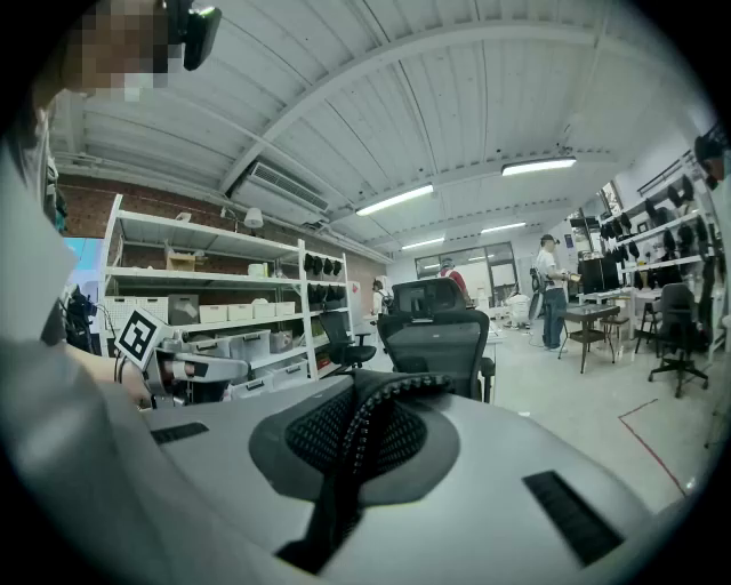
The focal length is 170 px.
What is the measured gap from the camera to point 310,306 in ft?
7.801

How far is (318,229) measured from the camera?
3141mm

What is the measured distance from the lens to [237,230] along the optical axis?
160.8cm

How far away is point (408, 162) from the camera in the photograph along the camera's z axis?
2.071m

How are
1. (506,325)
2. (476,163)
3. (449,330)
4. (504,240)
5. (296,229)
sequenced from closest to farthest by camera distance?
(449,330), (476,163), (296,229), (506,325), (504,240)

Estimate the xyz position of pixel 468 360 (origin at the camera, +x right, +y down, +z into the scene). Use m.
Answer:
(0.485, 0.321, 0.700)

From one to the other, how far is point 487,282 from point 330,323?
17.263 ft

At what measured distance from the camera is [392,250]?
5.603 metres

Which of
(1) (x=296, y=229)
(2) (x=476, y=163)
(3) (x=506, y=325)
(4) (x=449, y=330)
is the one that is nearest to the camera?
(4) (x=449, y=330)

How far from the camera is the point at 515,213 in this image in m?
3.243

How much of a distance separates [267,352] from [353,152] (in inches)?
100.39

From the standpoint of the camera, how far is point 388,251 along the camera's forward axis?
5.725m

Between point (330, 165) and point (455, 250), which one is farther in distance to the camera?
point (455, 250)

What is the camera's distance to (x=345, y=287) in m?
3.025

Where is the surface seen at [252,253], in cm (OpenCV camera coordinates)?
(-146.4, -50.4, 202.2)

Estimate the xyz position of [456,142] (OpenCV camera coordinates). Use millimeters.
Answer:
(1177, -1909, 1646)

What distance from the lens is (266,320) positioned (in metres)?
1.673

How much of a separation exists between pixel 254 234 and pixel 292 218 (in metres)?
1.148

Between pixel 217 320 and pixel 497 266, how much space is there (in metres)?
6.734

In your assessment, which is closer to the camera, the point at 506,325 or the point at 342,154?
the point at 342,154

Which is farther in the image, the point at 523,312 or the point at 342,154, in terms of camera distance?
the point at 523,312

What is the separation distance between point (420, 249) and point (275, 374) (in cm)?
526.7

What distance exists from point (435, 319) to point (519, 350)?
305.4 cm
